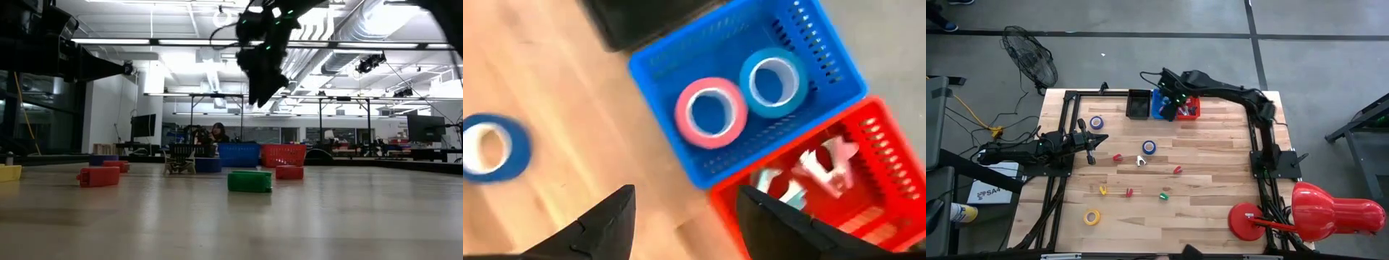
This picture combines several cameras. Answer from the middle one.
### alignment move for the blue basket seen at (825,68)? [cm] Digits only. Use signs: + is right and down.
(12.4, -4.1)

### How far off is the blue basket seen at (825,68) from whoever took this picture? [cm] Digits only.
22.2

